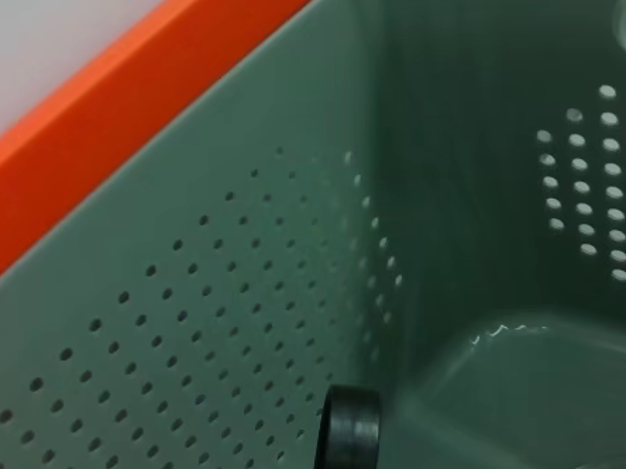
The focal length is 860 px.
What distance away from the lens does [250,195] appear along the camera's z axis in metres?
0.238

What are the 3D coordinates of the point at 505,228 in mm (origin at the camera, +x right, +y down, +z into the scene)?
(67, -2, 303)

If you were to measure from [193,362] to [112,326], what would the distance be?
3.5 cm

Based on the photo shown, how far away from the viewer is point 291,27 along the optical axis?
0.746ft

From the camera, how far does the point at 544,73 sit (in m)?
0.250

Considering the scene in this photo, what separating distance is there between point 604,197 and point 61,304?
0.560 feet

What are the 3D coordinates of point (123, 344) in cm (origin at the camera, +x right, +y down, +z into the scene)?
(-5.0, 2.9, 22.4)

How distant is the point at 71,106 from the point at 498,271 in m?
0.180

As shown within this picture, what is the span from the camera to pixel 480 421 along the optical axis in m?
0.318

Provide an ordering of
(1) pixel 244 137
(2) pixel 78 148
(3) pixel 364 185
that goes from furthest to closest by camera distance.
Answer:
(3) pixel 364 185, (1) pixel 244 137, (2) pixel 78 148

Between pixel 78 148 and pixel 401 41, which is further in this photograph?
pixel 401 41

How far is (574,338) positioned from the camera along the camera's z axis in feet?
1.073

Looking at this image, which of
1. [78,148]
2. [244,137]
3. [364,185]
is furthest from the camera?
[364,185]

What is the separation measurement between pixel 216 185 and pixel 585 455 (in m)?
0.164

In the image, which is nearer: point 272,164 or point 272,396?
point 272,164

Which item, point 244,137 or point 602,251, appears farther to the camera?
point 602,251

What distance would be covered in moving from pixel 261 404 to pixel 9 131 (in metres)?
0.127

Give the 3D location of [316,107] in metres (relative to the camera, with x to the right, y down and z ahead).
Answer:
(0.001, -0.036, 0.244)

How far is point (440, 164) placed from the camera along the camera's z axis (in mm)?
283

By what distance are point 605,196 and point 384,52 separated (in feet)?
0.284

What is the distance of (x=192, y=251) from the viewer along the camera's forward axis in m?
0.230

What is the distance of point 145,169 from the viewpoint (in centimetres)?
21.0

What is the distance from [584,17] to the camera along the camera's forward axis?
0.756ft
